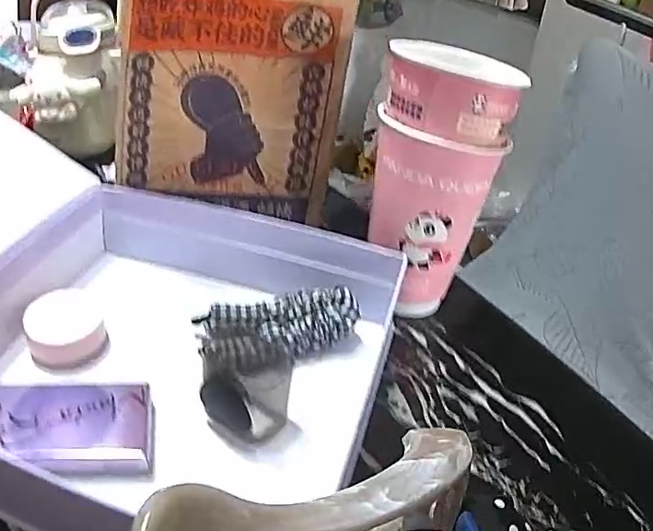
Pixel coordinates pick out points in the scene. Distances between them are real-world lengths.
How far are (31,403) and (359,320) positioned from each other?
0.699ft

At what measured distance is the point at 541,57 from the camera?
1.64m

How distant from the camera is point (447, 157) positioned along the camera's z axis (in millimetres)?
322

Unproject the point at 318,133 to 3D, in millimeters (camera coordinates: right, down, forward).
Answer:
(-6, -94, 392)

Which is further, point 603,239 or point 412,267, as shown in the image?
point 603,239

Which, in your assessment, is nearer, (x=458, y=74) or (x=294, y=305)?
(x=458, y=74)

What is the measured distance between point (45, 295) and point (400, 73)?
0.25 metres

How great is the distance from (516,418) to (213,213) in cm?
23.5

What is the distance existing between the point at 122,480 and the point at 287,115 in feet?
0.84

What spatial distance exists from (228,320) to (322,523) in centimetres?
24.7

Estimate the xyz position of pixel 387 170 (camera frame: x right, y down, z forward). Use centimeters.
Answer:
(3.7, -6.0, 34.8)

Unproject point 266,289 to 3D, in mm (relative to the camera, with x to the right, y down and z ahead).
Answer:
(-41, 16, 386)

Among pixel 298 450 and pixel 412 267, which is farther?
pixel 412 267

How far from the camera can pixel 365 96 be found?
2.30m

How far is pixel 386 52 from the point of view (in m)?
2.21

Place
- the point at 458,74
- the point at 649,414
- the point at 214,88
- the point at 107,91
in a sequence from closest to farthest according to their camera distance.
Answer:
the point at 458,74
the point at 214,88
the point at 107,91
the point at 649,414

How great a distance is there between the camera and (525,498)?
10.78 inches

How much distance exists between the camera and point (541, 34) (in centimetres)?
162.2

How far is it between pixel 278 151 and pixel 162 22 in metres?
0.12

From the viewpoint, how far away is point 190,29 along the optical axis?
0.34 meters

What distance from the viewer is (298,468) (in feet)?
0.88

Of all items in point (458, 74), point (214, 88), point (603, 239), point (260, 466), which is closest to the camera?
point (260, 466)

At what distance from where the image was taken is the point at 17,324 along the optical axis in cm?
31.3
